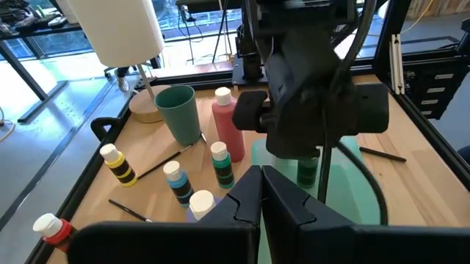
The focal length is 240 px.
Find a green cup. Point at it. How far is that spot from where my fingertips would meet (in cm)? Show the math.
Where the fingertips would meet: pixel (259, 176), depth ~ 11.0 cm
Green cup: pixel (175, 100), depth ~ 53.0 cm
Ahead = object depth - fingertip depth = 53.0 - 11.0 = 42.0 cm
Right of the fingertips ~ -14.9 cm
Down from the fingertips ~ -9.6 cm
Distance = sqrt(ahead**2 + right**2 + down**2) = sqrt(42.0**2 + (-14.9)**2 + (-9.6)**2) = 45.6 cm
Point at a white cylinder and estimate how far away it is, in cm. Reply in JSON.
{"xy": [118, 21], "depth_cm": 47.1}
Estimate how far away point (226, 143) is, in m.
0.470
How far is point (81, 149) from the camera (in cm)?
192.7
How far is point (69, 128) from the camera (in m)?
2.164
